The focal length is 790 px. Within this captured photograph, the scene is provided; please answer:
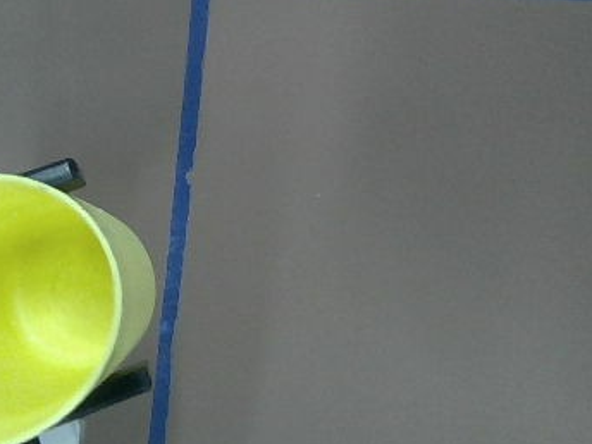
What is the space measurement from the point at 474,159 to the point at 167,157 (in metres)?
0.152

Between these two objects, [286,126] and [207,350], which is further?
[207,350]

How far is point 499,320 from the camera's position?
36.6 centimetres

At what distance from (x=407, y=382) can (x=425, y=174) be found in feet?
0.323

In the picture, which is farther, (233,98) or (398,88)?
(233,98)

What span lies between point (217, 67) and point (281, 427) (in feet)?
0.602

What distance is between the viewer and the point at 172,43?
0.395 metres

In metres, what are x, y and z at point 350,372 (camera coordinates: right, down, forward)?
(0.025, 0.072, 0.392)

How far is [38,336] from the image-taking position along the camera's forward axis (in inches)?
9.97

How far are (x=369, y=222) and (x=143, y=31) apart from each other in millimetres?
150

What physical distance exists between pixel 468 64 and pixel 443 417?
0.528 feet

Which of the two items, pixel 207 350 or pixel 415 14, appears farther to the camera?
pixel 207 350

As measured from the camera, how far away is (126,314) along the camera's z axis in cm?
20.1

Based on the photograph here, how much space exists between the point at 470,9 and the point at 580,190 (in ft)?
0.293

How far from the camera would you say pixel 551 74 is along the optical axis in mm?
342

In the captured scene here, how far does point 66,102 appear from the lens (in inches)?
16.55

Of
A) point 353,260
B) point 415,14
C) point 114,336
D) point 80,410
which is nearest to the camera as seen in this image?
point 114,336

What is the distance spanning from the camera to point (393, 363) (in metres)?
0.384

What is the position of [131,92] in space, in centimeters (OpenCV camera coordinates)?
(-8.6, -6.8, 40.6)

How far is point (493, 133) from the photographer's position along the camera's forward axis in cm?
35.3

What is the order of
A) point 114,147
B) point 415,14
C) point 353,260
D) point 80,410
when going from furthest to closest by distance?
1. point 114,147
2. point 353,260
3. point 415,14
4. point 80,410

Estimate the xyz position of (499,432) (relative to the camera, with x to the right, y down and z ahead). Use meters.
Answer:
(0.090, 0.094, 0.373)

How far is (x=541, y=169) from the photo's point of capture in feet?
1.148
